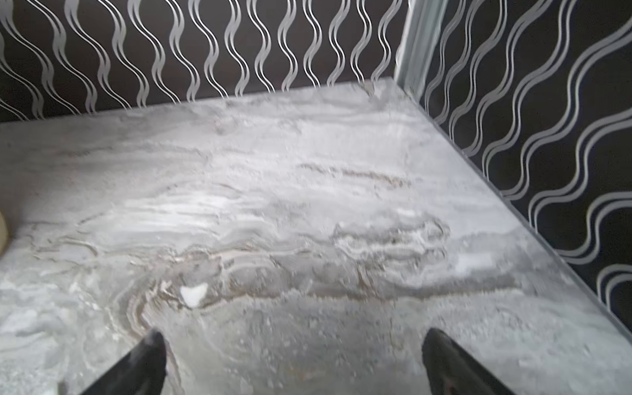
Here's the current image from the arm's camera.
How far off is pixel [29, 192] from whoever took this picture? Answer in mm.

264 mm

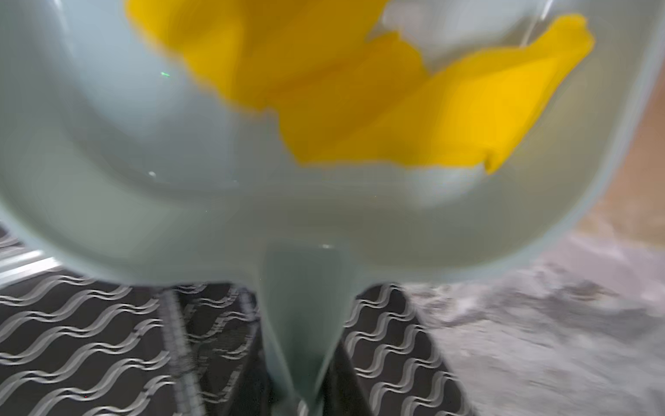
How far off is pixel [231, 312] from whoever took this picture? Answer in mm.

513 mm

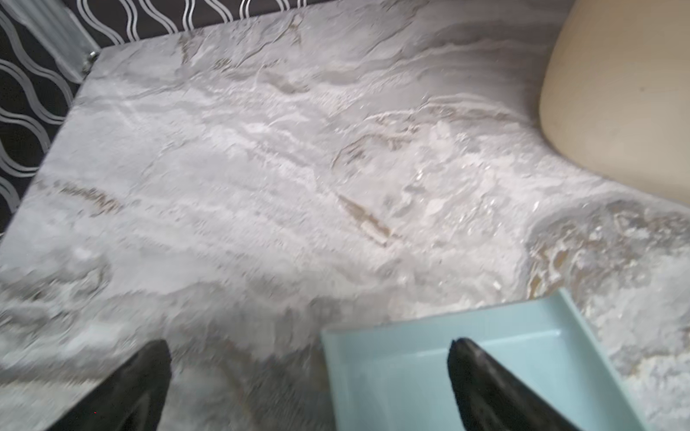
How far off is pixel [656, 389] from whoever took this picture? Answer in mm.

160 mm

